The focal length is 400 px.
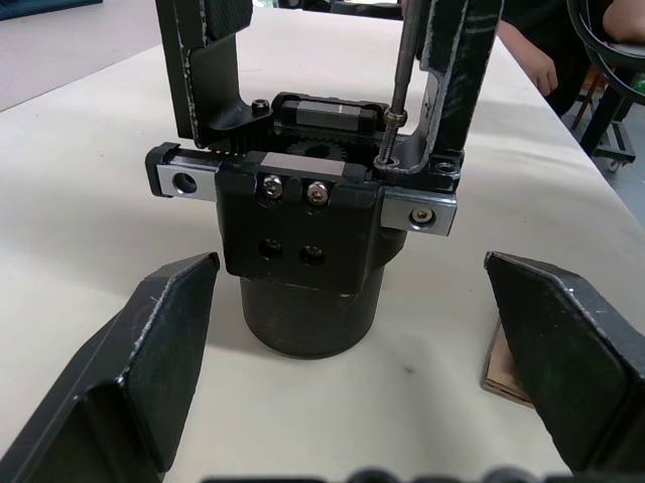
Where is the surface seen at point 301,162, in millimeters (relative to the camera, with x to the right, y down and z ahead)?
(-5, -17, 90)

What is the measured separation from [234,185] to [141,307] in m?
0.032

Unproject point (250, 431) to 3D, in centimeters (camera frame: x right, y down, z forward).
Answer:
(-1.9, 5.0, 10.2)

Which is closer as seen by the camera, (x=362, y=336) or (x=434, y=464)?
(x=434, y=464)

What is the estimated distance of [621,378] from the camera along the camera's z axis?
59mm

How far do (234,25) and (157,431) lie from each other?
0.278 ft

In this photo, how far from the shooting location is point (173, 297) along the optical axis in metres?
0.072

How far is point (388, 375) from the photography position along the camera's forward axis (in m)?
0.119

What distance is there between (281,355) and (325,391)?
0.71 inches

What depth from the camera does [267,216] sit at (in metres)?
0.088

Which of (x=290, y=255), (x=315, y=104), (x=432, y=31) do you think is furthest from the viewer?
(x=315, y=104)

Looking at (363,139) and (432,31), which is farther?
(363,139)

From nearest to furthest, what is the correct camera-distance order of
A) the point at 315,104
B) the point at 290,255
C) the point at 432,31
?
the point at 432,31
the point at 290,255
the point at 315,104

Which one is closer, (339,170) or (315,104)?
(339,170)

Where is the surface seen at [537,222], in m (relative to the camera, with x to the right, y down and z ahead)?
(0.100, -0.007, 0.185)

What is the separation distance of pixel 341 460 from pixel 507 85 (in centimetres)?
36.8

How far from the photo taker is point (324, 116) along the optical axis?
0.115m

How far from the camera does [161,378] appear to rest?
2.59 inches

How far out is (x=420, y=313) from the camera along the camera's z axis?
137 mm

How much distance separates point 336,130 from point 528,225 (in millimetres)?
116

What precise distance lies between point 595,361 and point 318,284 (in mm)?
56

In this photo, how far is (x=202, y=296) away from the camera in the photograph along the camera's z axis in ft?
0.291

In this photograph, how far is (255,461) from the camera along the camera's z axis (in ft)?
0.314
